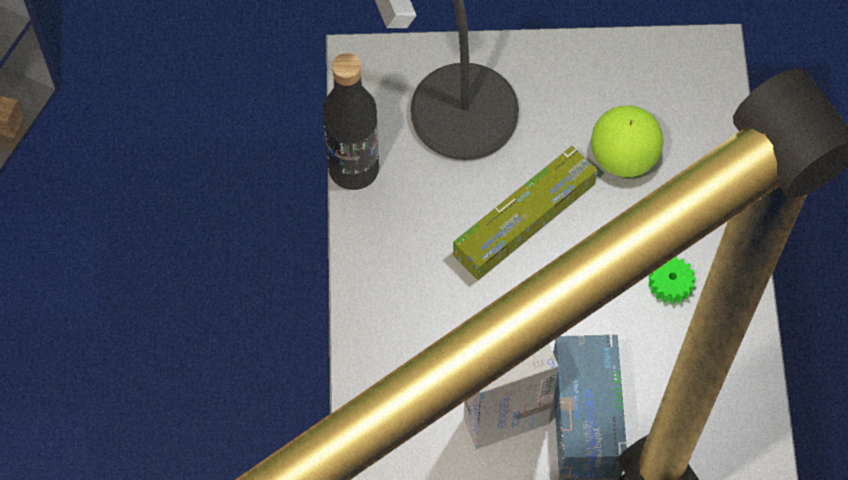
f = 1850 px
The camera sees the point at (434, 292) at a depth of 2.10 metres.
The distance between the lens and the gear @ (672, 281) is 2.09 metres.
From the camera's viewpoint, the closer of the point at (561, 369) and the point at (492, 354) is the point at (492, 354).
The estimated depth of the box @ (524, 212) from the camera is 2.10 metres.
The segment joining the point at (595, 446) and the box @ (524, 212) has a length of 0.30 metres.
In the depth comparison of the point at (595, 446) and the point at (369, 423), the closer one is the point at (369, 423).
